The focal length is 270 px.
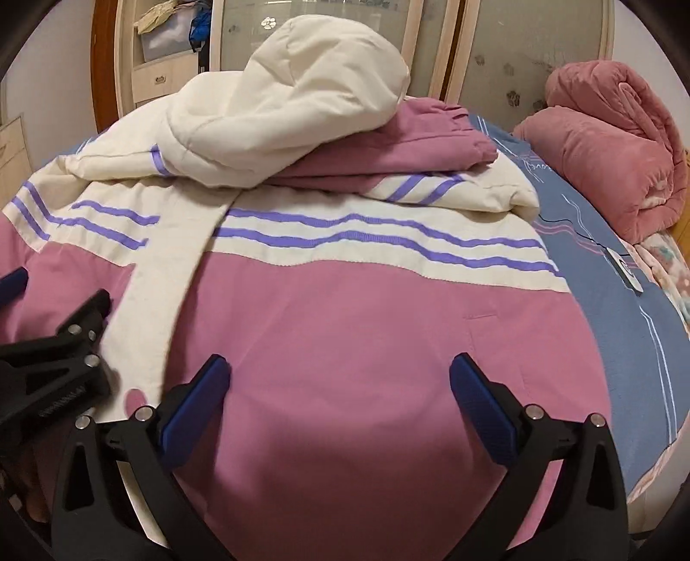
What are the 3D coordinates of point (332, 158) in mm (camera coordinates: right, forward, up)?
(-6, 169, 85)

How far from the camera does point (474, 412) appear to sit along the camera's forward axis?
0.263ft

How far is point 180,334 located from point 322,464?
85 mm

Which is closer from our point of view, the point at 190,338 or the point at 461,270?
the point at 190,338

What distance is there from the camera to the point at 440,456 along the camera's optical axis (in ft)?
0.262

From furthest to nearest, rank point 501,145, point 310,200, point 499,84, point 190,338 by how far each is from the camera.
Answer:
point 499,84 > point 501,145 > point 310,200 > point 190,338

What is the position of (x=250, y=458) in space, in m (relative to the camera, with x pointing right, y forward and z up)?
(-0.033, 0.078, -0.064)

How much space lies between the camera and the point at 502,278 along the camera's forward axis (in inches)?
5.56

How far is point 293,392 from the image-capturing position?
94 mm

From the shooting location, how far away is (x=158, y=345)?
0.098 meters

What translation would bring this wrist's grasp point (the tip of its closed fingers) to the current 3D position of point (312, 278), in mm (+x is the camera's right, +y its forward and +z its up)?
(-15, 2, 38)

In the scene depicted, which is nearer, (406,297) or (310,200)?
(406,297)

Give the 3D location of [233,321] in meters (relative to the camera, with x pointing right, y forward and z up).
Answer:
(-0.049, 0.113, -0.017)

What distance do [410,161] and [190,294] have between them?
164 millimetres

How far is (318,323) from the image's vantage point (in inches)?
4.48

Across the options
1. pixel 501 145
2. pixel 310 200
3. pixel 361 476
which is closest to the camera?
pixel 361 476

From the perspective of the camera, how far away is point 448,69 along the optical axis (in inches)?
30.07

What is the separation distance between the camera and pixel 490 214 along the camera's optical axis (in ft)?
0.600

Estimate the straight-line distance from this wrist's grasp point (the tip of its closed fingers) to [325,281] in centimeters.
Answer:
3.8

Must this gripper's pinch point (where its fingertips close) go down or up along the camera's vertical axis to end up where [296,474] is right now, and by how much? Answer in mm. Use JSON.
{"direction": "down", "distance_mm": 31}

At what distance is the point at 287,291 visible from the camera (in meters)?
0.125

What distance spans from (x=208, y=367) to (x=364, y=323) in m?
0.068

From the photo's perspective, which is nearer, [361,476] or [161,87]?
[361,476]

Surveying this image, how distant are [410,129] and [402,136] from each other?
0.012 m

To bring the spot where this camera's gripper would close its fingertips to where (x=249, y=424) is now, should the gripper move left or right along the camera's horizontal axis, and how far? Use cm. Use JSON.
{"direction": "left", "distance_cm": 3.5}

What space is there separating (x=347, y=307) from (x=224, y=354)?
5.9 cm

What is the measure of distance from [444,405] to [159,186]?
0.802ft
